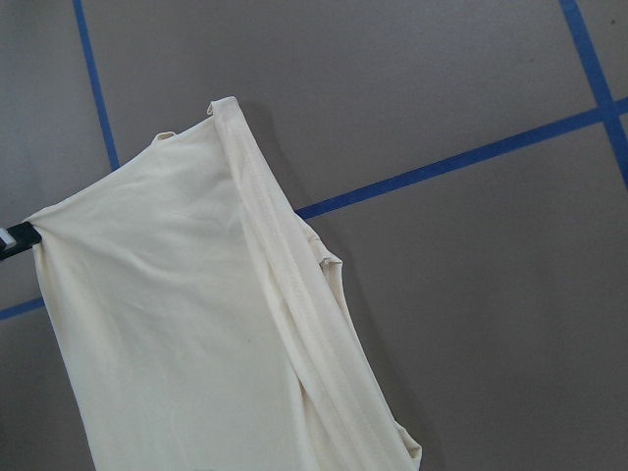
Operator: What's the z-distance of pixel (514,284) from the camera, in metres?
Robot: It's about 0.319 metres away.
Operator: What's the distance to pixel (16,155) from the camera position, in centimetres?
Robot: Estimated at 47.2 centimetres.
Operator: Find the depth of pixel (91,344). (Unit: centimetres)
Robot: Close to 41.9 centimetres.
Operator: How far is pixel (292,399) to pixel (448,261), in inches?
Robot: About 6.2 inches, straight-line.
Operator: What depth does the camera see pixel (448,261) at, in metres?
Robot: Somewhere near 0.333 metres.
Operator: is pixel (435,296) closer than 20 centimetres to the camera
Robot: No.
